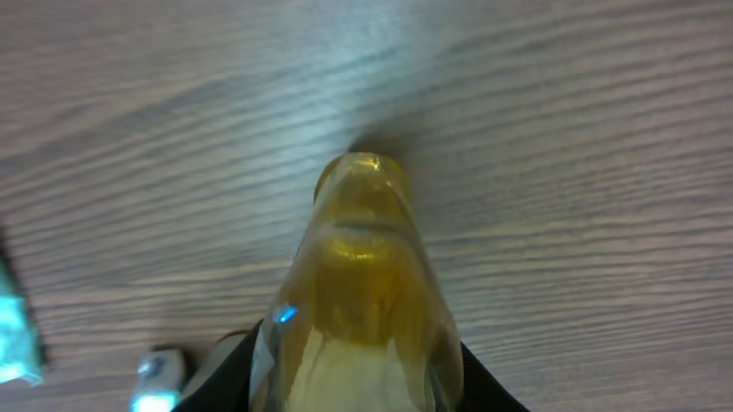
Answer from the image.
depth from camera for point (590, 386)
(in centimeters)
26.8 cm.

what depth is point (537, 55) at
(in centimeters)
21.1 cm.

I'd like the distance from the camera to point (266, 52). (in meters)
0.214 m.

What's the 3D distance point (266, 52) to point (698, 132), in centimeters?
26.0 cm.

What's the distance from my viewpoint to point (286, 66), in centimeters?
21.6 cm.

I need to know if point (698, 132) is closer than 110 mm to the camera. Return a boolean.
False

